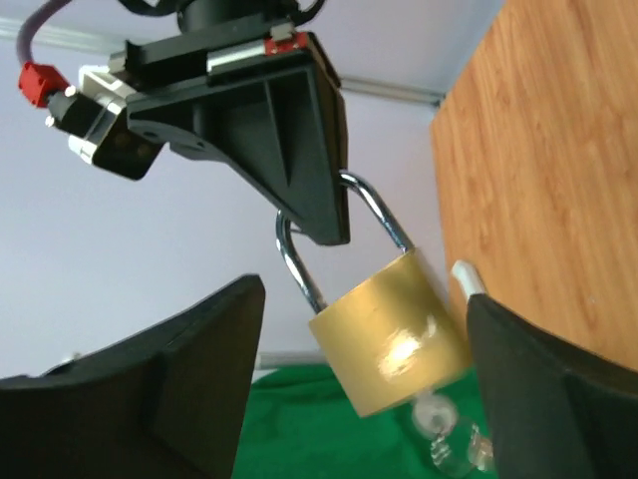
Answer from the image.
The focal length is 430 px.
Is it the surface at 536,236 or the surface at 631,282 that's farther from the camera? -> the surface at 536,236
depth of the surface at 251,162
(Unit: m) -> 0.210 m
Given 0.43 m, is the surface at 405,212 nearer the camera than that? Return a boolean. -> false
